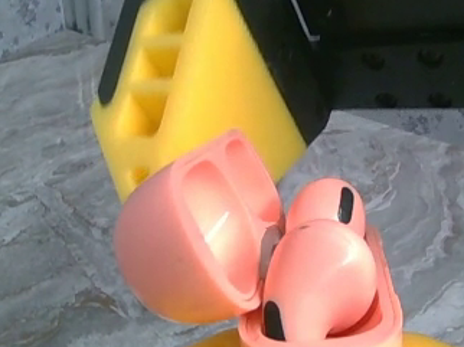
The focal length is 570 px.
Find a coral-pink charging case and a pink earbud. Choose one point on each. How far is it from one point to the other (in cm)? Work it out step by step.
Coral-pink charging case: pixel (195, 223), depth ≈ 6.5 cm
Pink earbud: pixel (319, 288), depth ≈ 7.1 cm
Offset across the image ≈ 1.7 cm
Depth offset = 7.1 − 6.5 = 0.6 cm
Straight-line distance = √(offset across the image² + depth offset²) = √(1.7² + 0.6²) = 1.8 cm
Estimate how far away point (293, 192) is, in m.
0.582
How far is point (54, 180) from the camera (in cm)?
54.5
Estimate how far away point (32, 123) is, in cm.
61.7
